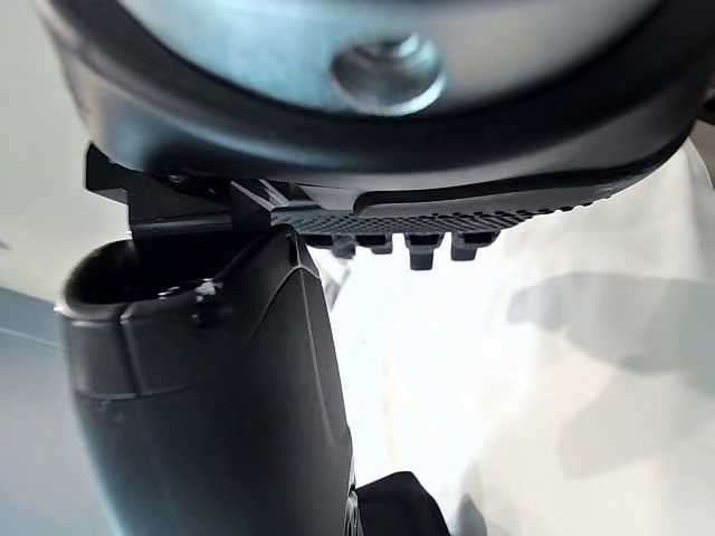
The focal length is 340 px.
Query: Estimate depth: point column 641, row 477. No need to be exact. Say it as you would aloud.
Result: six inches
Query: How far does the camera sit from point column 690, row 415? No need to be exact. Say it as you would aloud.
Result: five inches
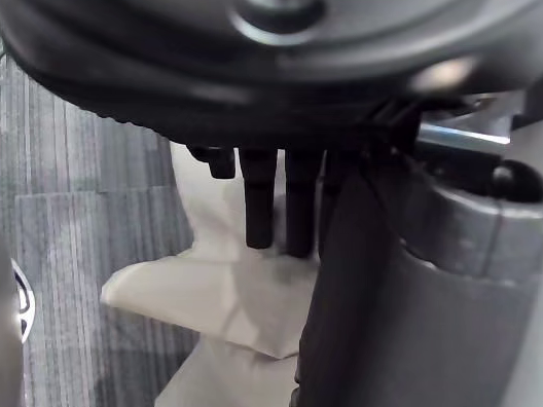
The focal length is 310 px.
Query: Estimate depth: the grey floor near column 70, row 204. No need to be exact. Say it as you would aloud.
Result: twenty-one inches
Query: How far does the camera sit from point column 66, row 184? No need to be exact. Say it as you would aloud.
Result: twenty-one inches
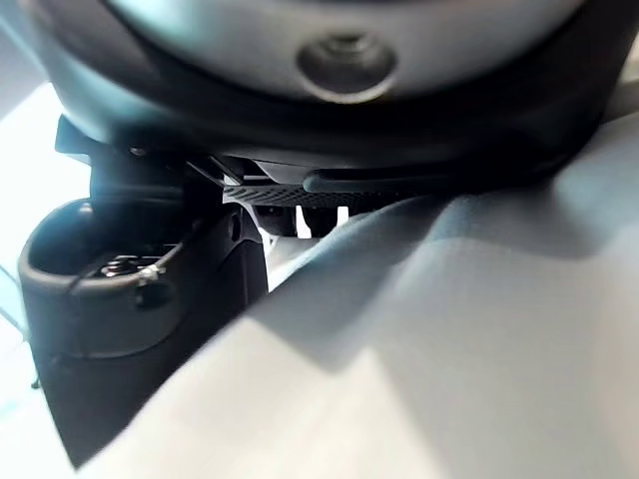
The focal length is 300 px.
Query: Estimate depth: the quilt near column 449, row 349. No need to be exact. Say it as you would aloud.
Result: two inches
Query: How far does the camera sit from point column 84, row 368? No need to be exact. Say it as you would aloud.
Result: two inches
